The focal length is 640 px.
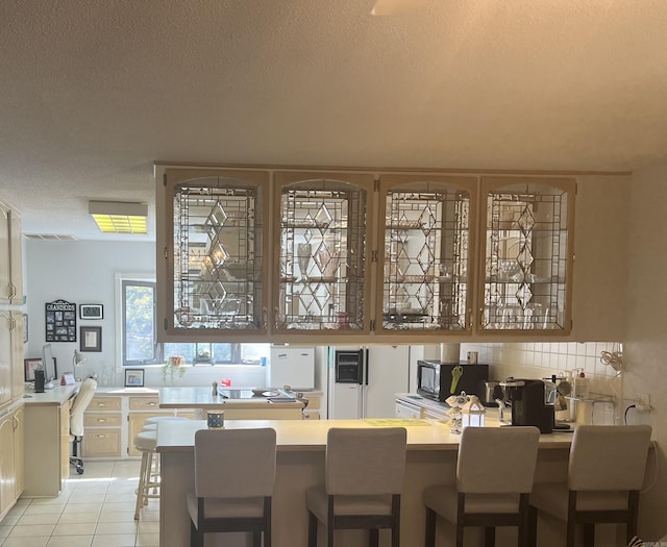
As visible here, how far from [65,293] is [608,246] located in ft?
20.2

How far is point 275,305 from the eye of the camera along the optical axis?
337 centimetres

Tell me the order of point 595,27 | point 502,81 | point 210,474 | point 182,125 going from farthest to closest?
point 210,474 > point 182,125 > point 502,81 > point 595,27

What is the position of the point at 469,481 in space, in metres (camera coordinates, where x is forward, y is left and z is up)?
(3.14, -0.66, -1.02)

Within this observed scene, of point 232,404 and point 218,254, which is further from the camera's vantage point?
point 232,404

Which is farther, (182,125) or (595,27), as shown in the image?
(182,125)

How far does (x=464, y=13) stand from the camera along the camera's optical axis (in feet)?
4.87

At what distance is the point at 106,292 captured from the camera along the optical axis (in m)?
7.65

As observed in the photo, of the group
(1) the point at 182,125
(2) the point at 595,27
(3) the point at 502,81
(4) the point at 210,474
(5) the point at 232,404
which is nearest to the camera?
(2) the point at 595,27

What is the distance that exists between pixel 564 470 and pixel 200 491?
2.10m

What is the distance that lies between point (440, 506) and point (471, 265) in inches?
50.5

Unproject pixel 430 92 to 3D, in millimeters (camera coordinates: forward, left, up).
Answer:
(2070, -313, 583)

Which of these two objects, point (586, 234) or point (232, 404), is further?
point (232, 404)

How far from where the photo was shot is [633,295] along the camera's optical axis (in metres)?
3.54

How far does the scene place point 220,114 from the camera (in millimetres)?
2350

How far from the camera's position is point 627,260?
3.58 metres

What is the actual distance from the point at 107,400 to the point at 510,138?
586cm

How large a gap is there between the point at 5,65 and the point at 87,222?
13.5 feet

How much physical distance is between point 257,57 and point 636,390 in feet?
9.28

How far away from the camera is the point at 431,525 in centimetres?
350

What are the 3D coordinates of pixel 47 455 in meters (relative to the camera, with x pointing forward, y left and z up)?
(5.72, 2.54, -1.62)

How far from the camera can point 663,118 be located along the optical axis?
7.94 feet

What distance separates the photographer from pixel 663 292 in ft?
10.9
